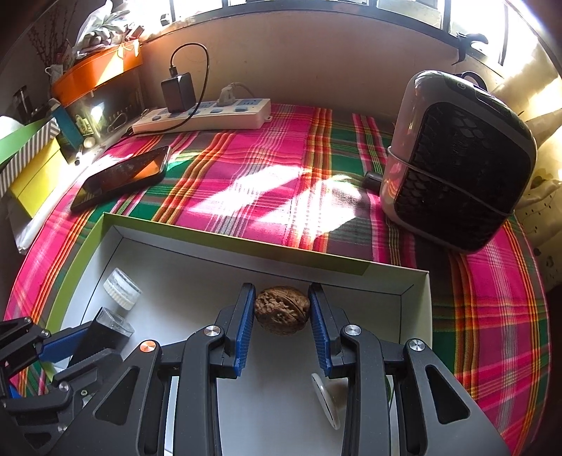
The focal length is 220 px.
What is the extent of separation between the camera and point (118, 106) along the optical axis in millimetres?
338

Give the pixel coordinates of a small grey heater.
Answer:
[460, 157]

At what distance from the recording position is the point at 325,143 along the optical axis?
253 mm

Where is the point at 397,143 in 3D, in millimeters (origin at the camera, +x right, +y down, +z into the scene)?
(83, -65, 126)

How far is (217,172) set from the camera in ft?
0.704

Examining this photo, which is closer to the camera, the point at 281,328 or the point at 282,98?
the point at 281,328

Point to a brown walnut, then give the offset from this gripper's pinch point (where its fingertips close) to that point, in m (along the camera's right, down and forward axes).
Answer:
[282,310], offset (0.000, 0.001, -0.026)

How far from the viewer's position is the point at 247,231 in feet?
0.554

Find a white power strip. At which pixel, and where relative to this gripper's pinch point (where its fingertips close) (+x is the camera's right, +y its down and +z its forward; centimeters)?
(203,118), offset (-11.4, -21.1, 14.5)

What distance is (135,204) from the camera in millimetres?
194

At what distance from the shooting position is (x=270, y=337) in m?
0.119

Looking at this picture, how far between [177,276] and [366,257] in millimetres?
140

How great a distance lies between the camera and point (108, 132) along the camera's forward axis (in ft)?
1.132

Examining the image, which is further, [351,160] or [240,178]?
[351,160]

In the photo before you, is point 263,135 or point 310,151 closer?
point 310,151

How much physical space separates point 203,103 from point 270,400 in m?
0.408

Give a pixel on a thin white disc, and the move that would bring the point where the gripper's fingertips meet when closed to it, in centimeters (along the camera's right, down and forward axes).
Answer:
(327, 399), offset (2.6, 5.7, -3.5)

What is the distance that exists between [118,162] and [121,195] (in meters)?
0.108

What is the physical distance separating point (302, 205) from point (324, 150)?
0.335 ft

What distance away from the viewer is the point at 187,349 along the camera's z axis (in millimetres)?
66

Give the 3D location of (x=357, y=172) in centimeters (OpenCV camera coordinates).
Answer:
(8.4, -6.7, 21.6)
